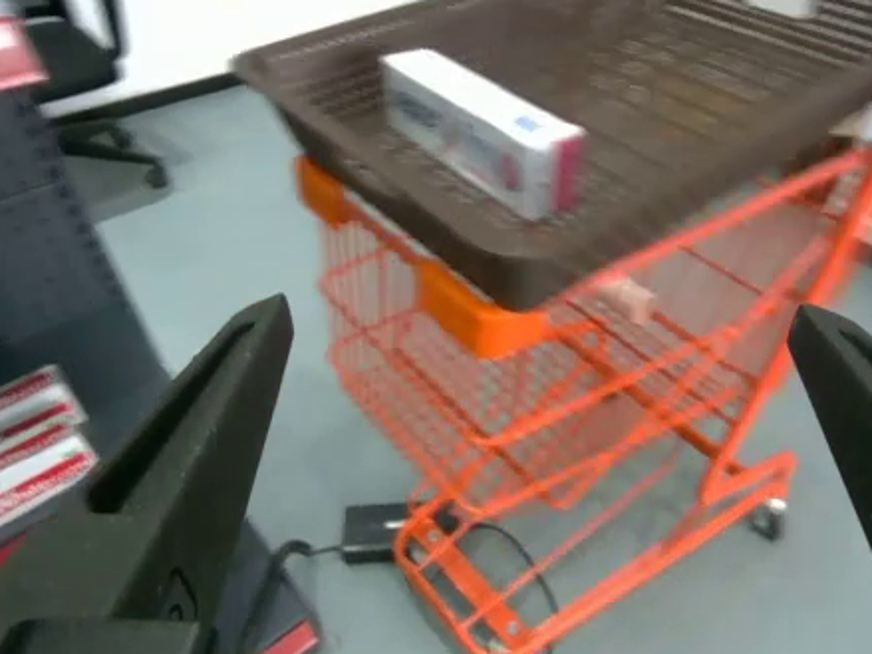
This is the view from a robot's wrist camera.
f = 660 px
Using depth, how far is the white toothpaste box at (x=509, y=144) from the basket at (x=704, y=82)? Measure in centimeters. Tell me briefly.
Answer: I'd say 27.4 centimetres.
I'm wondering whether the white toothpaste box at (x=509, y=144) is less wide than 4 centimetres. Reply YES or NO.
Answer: NO
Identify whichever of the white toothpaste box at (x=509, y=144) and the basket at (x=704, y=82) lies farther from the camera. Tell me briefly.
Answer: Probably the basket.
